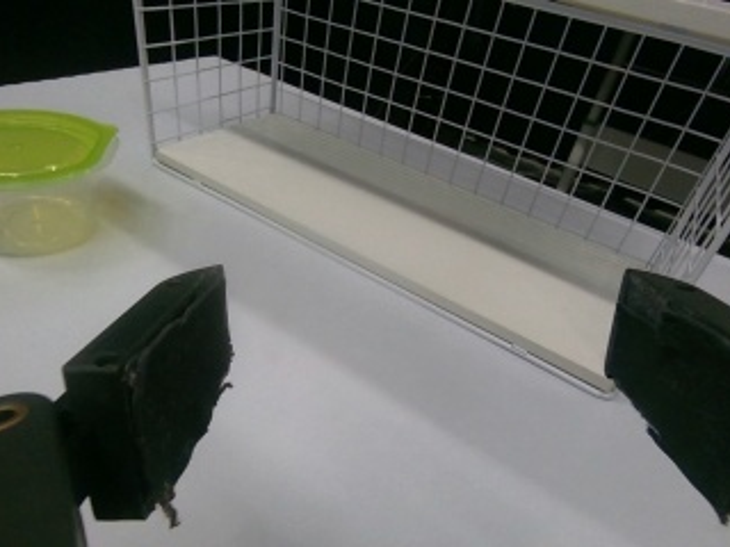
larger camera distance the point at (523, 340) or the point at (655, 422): point at (523, 340)
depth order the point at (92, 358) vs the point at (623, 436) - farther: point at (623, 436)
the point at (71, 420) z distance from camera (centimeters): 6.7
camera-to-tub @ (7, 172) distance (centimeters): 27.3
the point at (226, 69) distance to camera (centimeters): 66.1
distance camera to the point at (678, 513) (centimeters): 23.6
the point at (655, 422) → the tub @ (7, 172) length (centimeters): 32.1
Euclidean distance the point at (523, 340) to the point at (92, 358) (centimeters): 27.3
